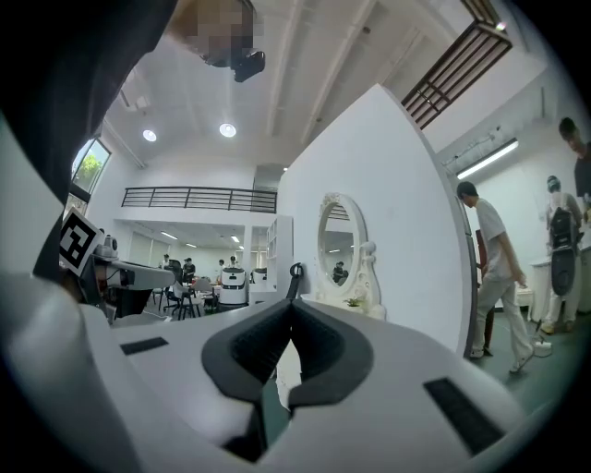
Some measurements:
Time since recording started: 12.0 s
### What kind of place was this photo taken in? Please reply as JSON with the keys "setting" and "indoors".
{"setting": "a large, bright room with white walls, a high ceiling and a railed upper level", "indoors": true}

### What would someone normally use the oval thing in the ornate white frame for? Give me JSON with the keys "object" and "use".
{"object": "mirror", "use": "looking at one's reflection, for example while grooming or doing makeup"}

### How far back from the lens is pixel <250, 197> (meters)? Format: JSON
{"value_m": 4.52}

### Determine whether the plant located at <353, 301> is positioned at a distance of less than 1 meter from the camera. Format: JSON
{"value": true}

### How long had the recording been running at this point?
The recording had been running for 12.0 seconds.

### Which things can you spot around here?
I can see a gripper, an ornate white-framed oval mirror, several people, chairs, ceiling lights, dark railings and a black-and-white square marker.

